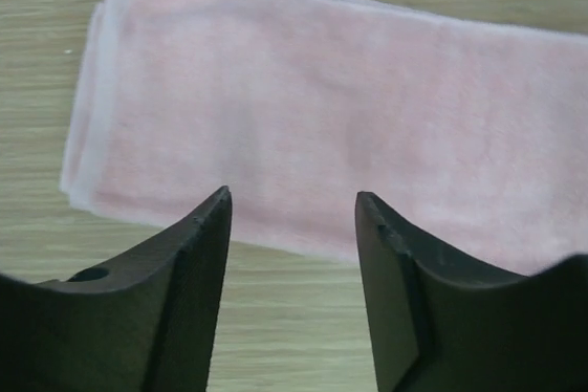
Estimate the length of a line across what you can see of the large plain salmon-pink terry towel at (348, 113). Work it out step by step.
Physical size: about 19.1 cm
Endpoints: (322, 256), (370, 1)
Apparent size = sqrt((370 - 322)^2 + (256 - 1)^2) = 259 px
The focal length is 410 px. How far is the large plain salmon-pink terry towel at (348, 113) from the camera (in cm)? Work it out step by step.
Distance = focal length * physical size / apparent size = 410 * 19.1 / 259 = 30.2 cm
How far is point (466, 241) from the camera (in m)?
0.30
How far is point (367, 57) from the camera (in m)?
0.30
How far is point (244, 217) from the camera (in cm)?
30.8
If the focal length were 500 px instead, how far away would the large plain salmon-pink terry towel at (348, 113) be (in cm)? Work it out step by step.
Distance = focal length * physical size / apparent size = 500 * 19.1 / 259 = 36.9 cm
